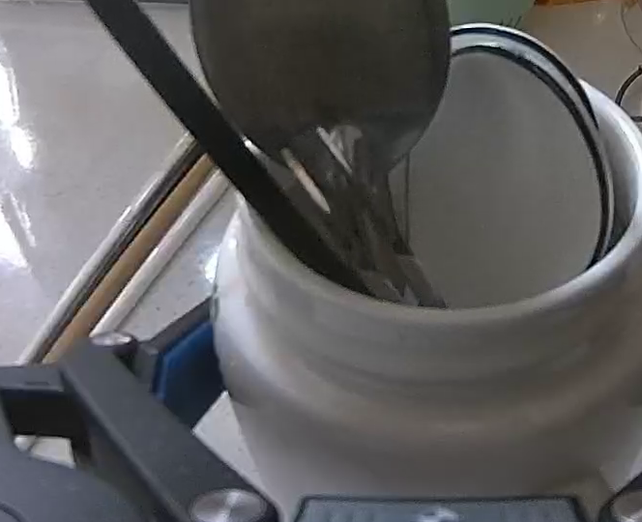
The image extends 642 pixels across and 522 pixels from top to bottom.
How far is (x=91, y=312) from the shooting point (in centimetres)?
25.4

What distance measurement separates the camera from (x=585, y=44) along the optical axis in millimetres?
357

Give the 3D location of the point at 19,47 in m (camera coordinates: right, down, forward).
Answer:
(-0.196, -0.126, 0.412)

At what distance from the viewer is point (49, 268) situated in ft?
0.905

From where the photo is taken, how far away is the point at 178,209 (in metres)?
0.291

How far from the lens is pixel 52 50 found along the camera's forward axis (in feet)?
1.323

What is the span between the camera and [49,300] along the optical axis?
0.864ft

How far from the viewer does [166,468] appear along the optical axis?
70 millimetres

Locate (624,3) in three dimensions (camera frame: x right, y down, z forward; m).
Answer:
(0.185, -0.156, 0.387)

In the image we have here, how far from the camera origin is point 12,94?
1.221 ft

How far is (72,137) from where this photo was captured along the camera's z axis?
0.337 meters

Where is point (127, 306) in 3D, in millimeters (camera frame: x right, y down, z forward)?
(-72, 19, 257)
